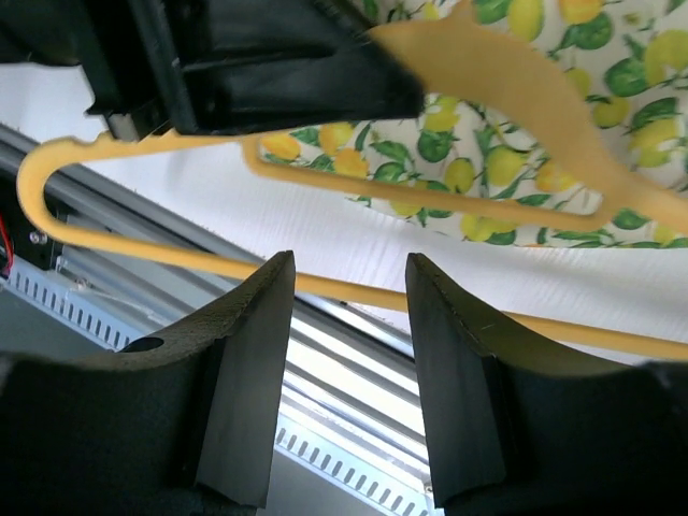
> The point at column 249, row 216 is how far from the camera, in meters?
Looks like 0.336 meters.
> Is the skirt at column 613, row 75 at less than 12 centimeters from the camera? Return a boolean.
false
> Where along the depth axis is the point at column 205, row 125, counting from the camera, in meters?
Approximately 0.163 meters.
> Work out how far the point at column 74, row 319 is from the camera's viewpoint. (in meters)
About 0.413 meters from the camera.
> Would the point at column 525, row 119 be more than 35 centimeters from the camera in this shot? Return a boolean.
false
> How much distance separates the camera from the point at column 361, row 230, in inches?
Close to 12.3 inches.
